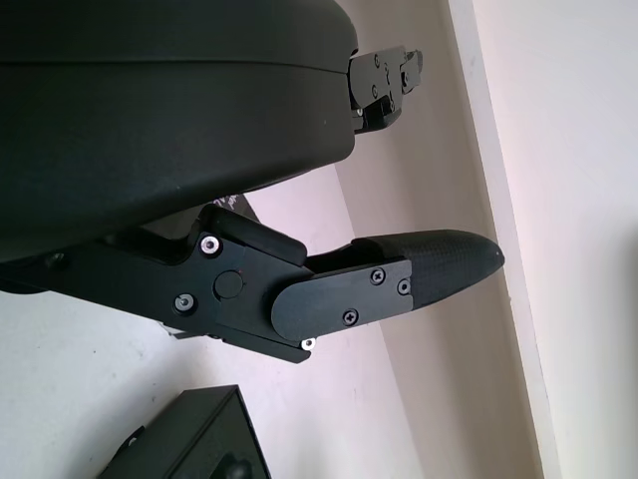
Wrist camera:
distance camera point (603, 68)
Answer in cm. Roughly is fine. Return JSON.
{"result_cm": 27}
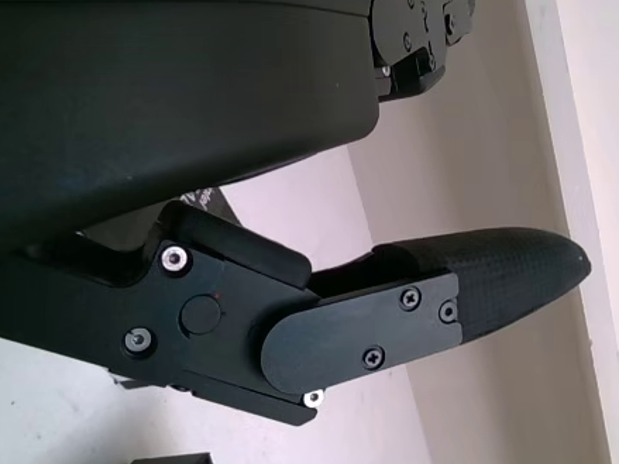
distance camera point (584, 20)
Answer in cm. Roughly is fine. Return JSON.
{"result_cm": 29}
